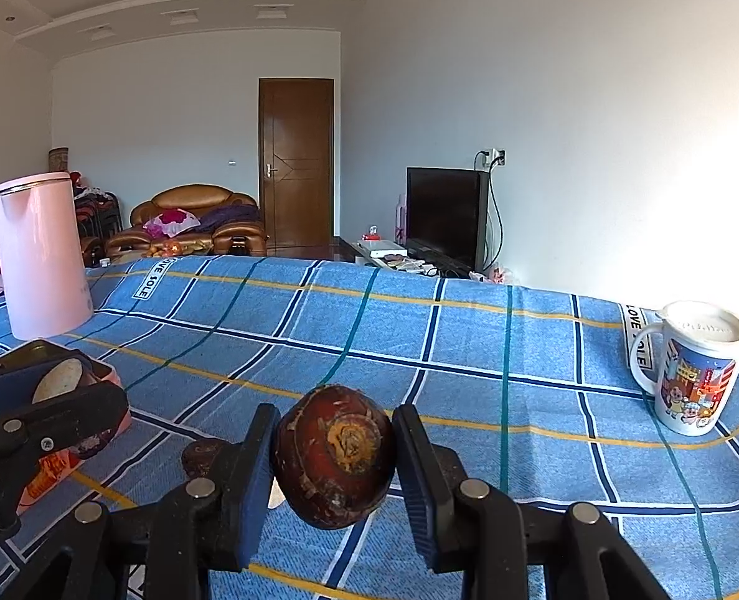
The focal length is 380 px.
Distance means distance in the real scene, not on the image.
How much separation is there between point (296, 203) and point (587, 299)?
14.067 ft

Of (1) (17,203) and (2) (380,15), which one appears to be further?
(2) (380,15)

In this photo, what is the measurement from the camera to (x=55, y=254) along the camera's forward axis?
0.369m

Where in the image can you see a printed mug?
(700,370)

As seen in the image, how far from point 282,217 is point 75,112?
2.921m

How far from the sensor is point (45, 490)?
0.517 ft

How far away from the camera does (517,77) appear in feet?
4.501

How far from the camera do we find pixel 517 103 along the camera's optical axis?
1412 millimetres

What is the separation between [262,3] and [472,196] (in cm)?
322.2

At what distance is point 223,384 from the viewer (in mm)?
312

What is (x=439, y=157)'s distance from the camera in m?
2.151

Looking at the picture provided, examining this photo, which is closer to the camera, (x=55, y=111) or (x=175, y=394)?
(x=175, y=394)

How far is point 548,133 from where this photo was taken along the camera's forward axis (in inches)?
50.38

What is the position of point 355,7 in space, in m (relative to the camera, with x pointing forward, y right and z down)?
(3.136, -0.063, -3.050)

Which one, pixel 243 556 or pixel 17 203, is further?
pixel 17 203

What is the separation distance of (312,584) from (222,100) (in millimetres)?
4524

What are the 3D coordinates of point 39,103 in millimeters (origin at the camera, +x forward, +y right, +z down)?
(2629, -3586, -2301)

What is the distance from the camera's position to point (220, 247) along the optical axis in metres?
3.137

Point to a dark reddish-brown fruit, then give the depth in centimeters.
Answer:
[335,457], 9.6 centimeters
